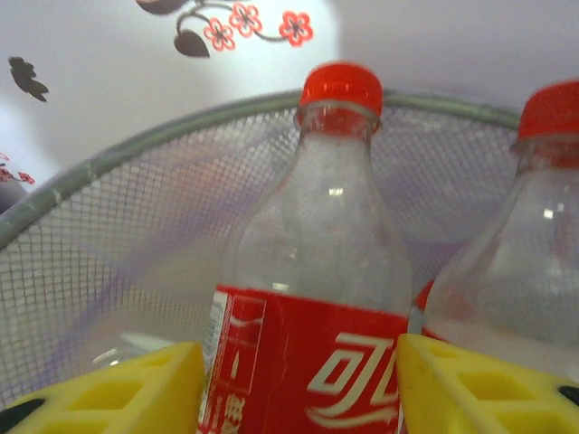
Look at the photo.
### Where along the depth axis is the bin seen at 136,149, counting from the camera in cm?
~14.3 cm

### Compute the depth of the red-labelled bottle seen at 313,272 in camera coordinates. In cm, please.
~9.6 cm

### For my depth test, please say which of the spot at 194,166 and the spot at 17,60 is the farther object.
The spot at 17,60

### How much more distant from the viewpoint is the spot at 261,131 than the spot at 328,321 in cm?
~7.1 cm

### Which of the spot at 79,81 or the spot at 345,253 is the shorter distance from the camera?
The spot at 345,253

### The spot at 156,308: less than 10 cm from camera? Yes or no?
No

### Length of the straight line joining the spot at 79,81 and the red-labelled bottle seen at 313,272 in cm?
~30.2 cm

